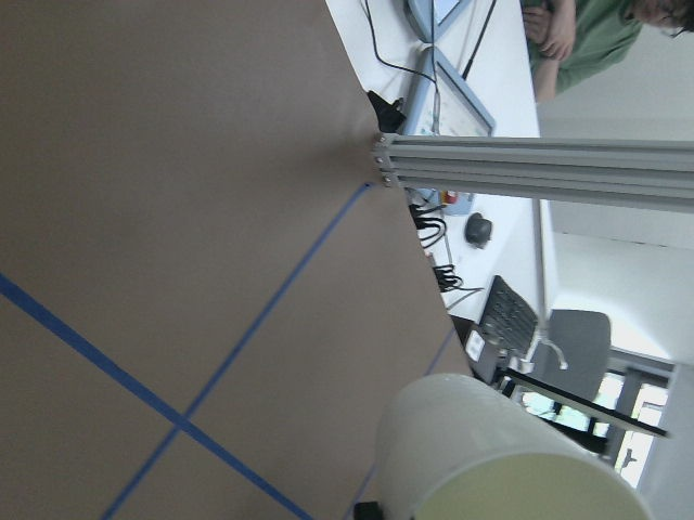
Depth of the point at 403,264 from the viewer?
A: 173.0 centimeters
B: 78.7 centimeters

B

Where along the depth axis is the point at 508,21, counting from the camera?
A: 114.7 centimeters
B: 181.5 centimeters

A

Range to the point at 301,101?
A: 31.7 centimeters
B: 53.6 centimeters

B

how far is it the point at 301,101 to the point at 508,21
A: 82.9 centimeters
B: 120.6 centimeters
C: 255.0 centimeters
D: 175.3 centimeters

A

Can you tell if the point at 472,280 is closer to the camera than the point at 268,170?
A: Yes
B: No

B

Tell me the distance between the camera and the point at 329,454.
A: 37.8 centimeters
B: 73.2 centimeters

B

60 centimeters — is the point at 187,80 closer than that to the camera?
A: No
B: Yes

B

